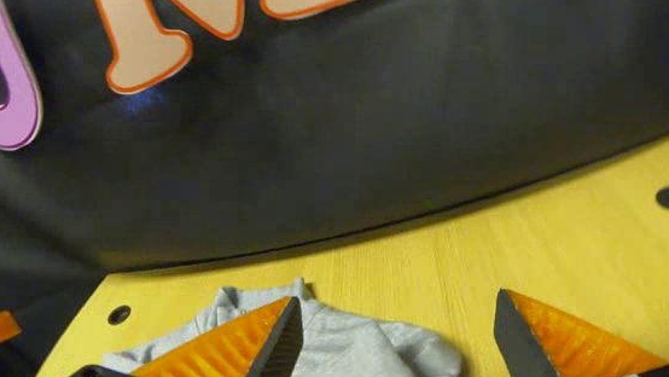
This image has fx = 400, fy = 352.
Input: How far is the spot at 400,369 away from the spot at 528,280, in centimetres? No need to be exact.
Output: 18 centimetres
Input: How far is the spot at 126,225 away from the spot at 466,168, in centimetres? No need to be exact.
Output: 52 centimetres
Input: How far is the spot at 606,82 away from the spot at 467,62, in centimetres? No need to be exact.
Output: 19 centimetres
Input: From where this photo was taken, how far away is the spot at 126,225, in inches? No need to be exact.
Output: 22 inches
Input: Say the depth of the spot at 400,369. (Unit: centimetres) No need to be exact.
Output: 30 centimetres
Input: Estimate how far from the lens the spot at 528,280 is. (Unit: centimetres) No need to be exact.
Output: 38 centimetres
